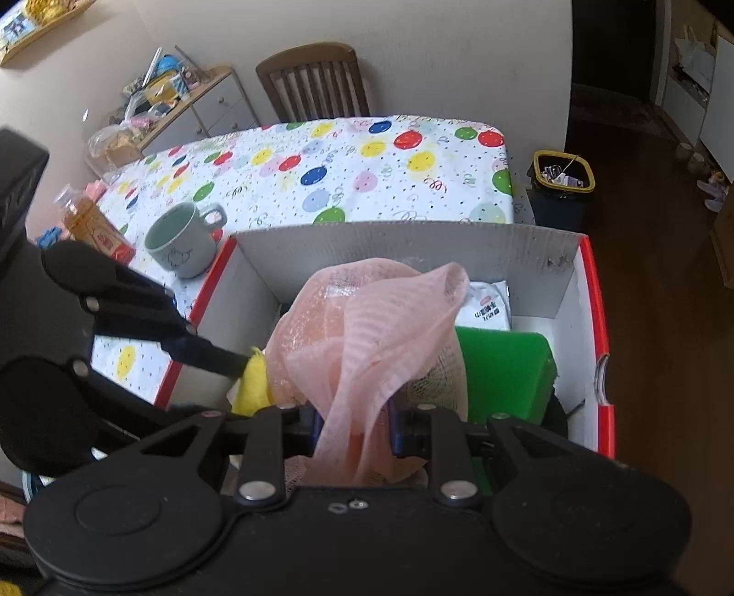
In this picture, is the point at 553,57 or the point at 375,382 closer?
the point at 375,382

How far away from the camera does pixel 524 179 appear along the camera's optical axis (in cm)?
120.6

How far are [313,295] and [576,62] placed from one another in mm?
2853

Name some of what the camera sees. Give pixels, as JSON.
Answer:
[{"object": "pink mesh pouf", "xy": [367, 335]}]

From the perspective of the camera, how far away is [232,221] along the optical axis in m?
0.465

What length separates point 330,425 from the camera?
9.7 centimetres

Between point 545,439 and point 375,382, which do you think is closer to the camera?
point 545,439

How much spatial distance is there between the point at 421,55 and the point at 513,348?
3.853 ft

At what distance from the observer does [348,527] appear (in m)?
0.048

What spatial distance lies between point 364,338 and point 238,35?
1.442 meters

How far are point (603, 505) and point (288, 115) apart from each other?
1.504 metres

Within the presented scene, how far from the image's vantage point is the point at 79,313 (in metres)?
0.118

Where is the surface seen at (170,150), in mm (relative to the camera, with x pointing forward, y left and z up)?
(738, 503, 433)

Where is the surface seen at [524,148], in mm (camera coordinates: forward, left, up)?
(1101, -637, 633)

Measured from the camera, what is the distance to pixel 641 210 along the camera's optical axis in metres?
1.138

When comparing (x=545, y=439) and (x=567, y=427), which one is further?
(x=567, y=427)

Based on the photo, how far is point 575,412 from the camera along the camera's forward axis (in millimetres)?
176

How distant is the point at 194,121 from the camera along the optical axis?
981mm
